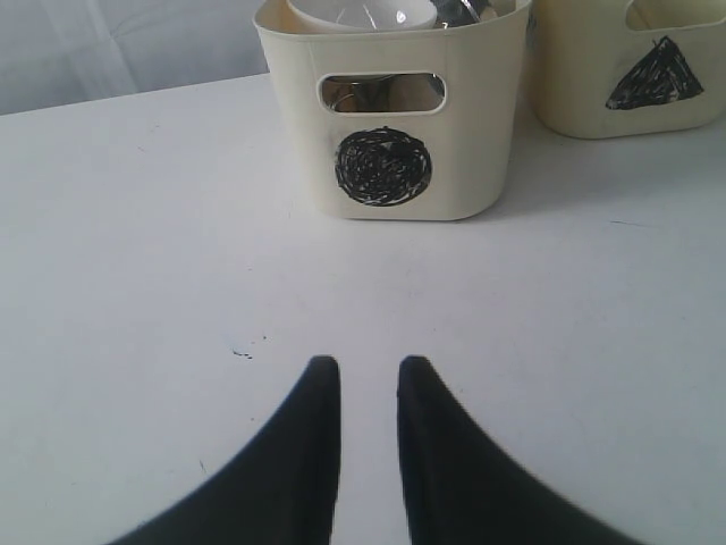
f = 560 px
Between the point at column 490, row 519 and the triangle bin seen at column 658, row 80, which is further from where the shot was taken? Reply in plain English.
Between the point at column 490, row 519 and the triangle bin seen at column 658, row 80, the one that lies farther from the camera is the triangle bin seen at column 658, row 80.

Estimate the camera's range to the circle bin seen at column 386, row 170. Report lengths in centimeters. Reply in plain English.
Measured from the camera, the circle bin seen at column 386, row 170 is 40.0 centimeters away.

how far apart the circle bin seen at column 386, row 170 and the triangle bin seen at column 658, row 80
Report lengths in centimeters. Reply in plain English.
Straight-line distance, the circle bin seen at column 386, row 170 to the triangle bin seen at column 658, row 80: 24.5 centimeters.

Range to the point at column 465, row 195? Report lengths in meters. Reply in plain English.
The point at column 465, row 195 lies at roughly 0.415 meters from the camera.

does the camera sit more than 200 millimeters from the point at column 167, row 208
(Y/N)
Y

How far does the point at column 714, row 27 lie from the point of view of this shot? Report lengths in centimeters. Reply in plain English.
The camera is separated from the point at column 714, row 27 by 42.5 centimeters.

